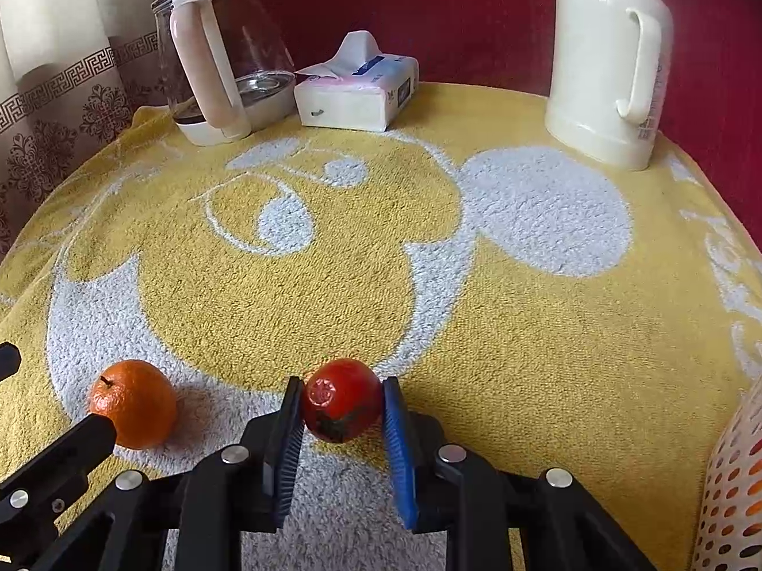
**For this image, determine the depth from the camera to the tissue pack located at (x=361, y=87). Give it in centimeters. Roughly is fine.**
Roughly 27 centimeters.

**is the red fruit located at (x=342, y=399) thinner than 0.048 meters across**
Yes.

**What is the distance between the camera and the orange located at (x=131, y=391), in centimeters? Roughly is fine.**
Looks like 12 centimeters.

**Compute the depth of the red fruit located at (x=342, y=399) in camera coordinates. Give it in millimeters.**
About 107 millimeters.

